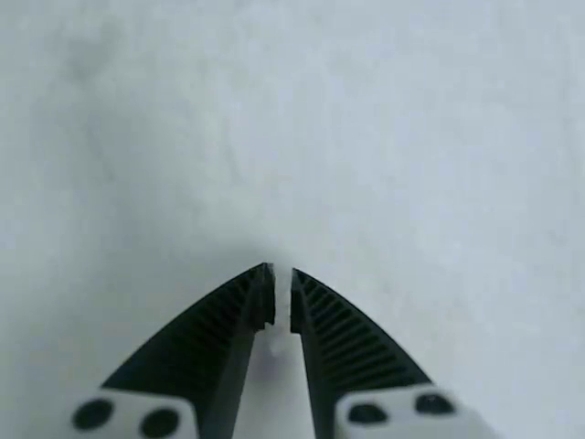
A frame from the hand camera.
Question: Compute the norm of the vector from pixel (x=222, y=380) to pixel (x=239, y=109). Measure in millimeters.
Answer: About 93 mm.

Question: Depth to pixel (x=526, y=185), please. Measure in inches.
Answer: About 5.2 in.

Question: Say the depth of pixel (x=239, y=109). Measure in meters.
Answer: About 0.145 m.

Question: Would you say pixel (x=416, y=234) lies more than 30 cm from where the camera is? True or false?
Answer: False.

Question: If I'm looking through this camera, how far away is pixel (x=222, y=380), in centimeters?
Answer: About 8.6 cm.

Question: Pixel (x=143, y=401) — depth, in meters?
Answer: About 0.075 m.

